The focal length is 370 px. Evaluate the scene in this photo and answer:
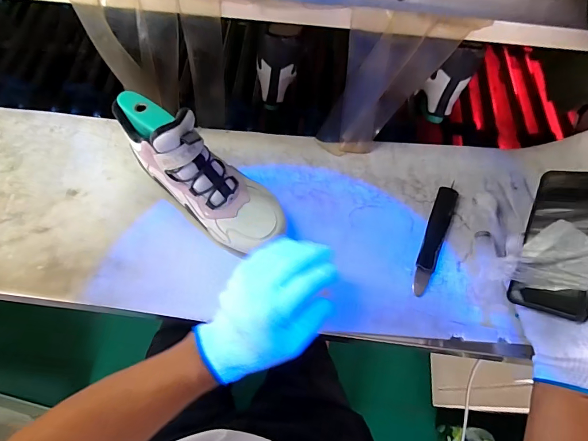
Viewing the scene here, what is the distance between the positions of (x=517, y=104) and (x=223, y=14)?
1.977ft

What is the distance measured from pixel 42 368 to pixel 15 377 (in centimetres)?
8.7

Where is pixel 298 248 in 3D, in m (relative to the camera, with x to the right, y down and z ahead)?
(0.004, 0.032, 0.417)

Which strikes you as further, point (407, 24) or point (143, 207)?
point (143, 207)

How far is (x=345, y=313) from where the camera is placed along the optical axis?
48.4cm

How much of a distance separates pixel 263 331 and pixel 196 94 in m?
0.39

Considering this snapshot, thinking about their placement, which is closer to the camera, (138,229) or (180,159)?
(180,159)

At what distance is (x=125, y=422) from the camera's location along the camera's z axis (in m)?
0.34

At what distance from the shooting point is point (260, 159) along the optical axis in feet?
1.89

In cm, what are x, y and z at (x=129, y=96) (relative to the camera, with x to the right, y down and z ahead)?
(-20.4, -15.4, 45.1)

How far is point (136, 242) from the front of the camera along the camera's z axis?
1.663ft

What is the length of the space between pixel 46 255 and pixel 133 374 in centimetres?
24.2

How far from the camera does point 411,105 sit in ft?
2.28

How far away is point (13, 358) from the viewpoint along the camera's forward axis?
128.3cm

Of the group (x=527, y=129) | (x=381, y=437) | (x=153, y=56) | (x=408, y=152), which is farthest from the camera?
(x=381, y=437)

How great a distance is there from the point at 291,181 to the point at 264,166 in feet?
0.16

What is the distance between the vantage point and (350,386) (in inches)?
43.65

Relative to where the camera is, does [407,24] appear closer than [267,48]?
Yes

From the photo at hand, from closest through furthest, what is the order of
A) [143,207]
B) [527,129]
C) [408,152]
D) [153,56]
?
[153,56]
[143,207]
[408,152]
[527,129]

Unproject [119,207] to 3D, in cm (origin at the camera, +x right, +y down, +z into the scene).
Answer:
(-25.9, -1.9, 53.2)

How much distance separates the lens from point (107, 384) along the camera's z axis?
359 millimetres

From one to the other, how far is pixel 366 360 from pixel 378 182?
0.74 meters

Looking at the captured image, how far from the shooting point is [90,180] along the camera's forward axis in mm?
543
